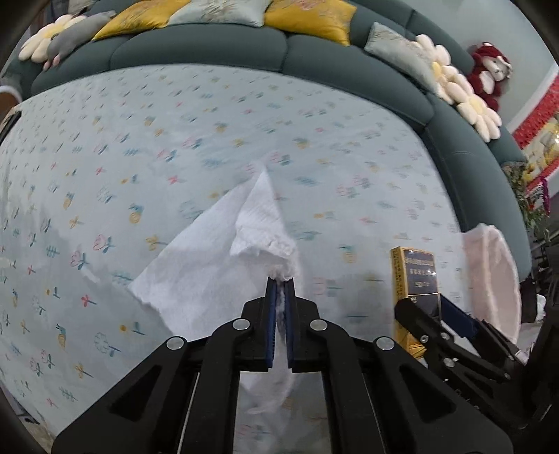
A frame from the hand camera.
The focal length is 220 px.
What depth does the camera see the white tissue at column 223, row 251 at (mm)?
Approximately 140 millimetres.
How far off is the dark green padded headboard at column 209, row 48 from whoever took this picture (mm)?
Approximately 512 millimetres.
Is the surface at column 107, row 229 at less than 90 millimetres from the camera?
No.
